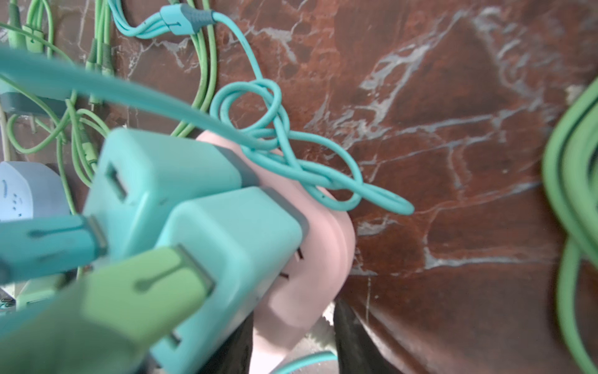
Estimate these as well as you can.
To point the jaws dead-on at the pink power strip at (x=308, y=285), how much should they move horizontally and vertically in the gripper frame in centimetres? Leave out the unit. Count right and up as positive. 0.8, 1.8
